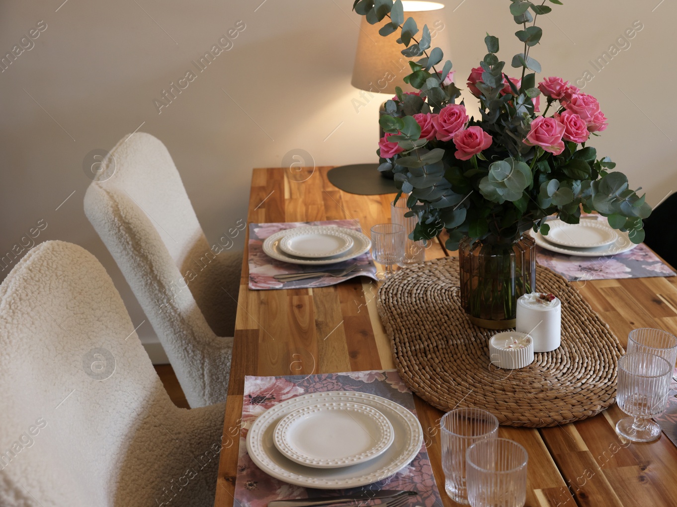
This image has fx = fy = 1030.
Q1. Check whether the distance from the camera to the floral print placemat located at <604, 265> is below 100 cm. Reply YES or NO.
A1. NO.

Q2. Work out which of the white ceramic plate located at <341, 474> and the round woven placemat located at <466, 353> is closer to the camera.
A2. The white ceramic plate.

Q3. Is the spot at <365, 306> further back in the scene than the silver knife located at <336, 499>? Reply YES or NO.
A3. YES.

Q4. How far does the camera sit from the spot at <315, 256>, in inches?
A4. 91.6 in.

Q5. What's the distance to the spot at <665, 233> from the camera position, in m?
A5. 2.768 m.

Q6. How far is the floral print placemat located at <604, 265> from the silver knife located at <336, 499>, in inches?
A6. 41.5 in.

